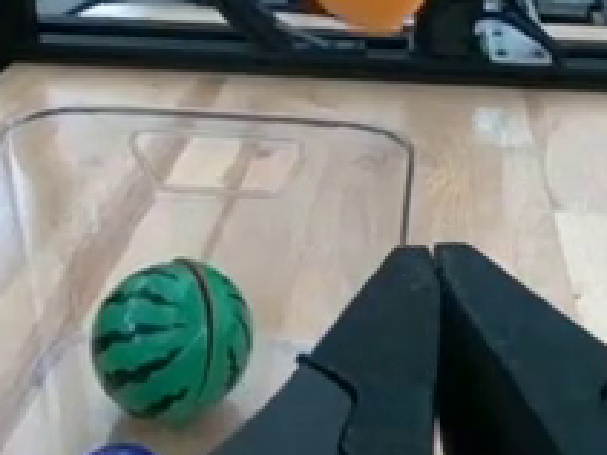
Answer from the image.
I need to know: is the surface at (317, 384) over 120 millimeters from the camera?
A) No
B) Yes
A)
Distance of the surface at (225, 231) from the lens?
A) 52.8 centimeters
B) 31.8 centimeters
A)
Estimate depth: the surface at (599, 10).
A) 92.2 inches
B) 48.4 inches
A)
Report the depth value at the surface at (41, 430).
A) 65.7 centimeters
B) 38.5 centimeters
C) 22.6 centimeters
B)
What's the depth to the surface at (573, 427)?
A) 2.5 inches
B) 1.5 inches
A)
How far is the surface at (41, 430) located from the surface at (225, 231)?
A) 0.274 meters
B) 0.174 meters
B)
